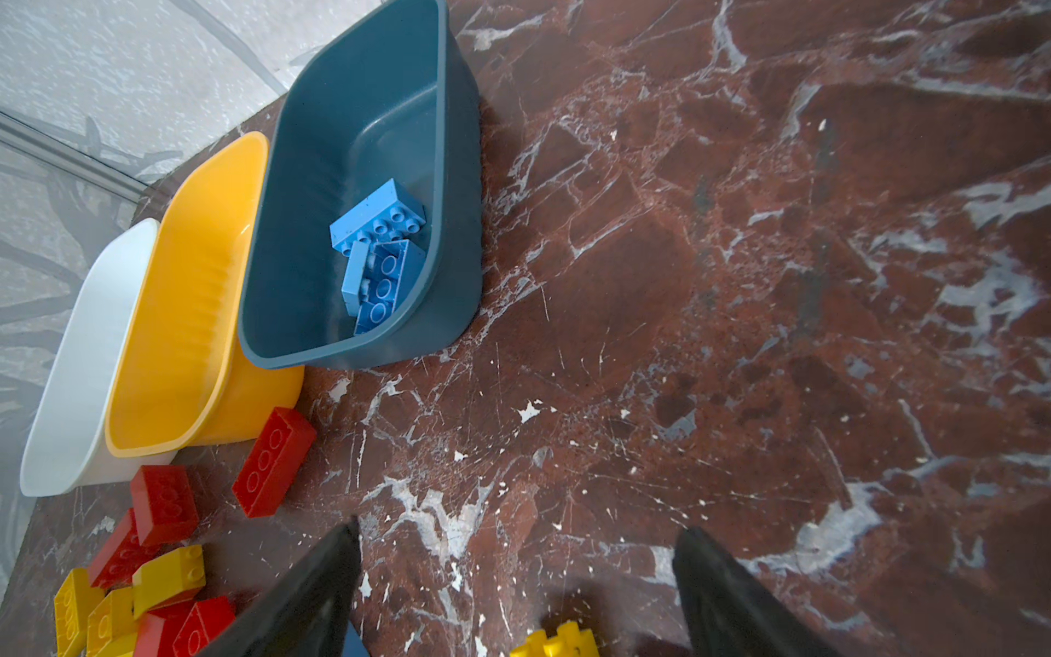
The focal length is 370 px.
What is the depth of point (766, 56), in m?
0.199
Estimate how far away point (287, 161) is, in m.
0.290
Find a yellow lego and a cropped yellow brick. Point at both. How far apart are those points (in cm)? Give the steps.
Yellow lego: at (111, 623), depth ≈ 26.0 cm
Cropped yellow brick: at (169, 578), depth ≈ 27.7 cm
Difference in the image plane ≈ 3.2 cm
Depth difference = 27.7 - 26.0 = 1.7 cm
Straight-line distance = sqrt(difference in the image plane^2 + depth difference^2) = sqrt(3.2^2 + 1.7^2) = 3.6 cm
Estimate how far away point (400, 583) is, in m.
0.213
